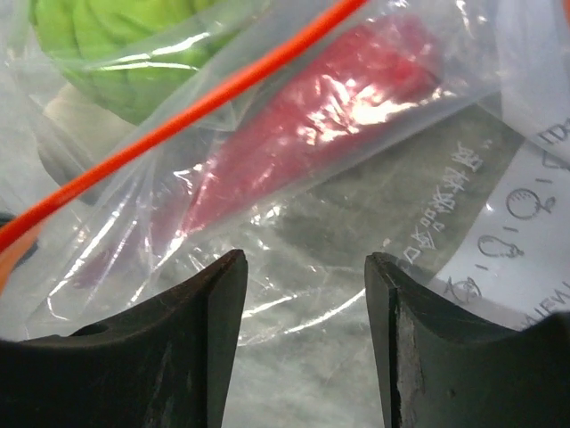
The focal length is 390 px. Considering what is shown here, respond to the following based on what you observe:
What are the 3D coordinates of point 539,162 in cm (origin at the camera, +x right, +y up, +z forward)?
(7.9, 1.6, 11.3)

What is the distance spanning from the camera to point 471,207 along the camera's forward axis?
0.127 m

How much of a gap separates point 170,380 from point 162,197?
118 millimetres

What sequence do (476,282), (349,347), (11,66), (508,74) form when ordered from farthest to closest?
(11,66)
(349,347)
(476,282)
(508,74)

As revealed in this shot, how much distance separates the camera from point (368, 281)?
0.484 feet

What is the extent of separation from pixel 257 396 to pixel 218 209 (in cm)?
10.4

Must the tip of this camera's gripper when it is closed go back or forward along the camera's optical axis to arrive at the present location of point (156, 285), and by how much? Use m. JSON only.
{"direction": "forward", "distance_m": 0.062}

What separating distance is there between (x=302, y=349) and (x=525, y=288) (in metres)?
0.101

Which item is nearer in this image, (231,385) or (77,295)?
(231,385)

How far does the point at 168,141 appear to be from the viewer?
172mm

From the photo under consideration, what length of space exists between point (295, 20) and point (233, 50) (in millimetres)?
25

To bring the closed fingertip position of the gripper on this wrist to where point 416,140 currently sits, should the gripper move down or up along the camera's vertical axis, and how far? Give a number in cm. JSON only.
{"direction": "up", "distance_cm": 4.3}

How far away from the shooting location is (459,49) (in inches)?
4.49

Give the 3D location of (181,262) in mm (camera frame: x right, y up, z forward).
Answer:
(-51, -24, 198)

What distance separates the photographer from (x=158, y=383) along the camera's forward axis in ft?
0.251

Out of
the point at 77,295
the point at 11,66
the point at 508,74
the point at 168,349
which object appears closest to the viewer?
the point at 168,349

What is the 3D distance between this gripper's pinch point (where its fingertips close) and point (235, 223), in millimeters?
42

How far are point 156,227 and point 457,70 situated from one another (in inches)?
5.92

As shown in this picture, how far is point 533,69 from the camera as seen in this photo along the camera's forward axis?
106mm

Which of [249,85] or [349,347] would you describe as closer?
[249,85]

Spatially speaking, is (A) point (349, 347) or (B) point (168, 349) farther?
(A) point (349, 347)

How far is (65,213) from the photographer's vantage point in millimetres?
224

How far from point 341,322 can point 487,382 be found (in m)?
0.121

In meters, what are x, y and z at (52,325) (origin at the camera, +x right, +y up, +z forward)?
(-0.149, -0.072, 0.261)

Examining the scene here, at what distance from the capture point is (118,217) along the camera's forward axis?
206 mm

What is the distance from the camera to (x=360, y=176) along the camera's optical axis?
14.2 cm

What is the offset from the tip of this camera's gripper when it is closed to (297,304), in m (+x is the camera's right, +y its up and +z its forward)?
(-0.002, -0.023, 0.025)
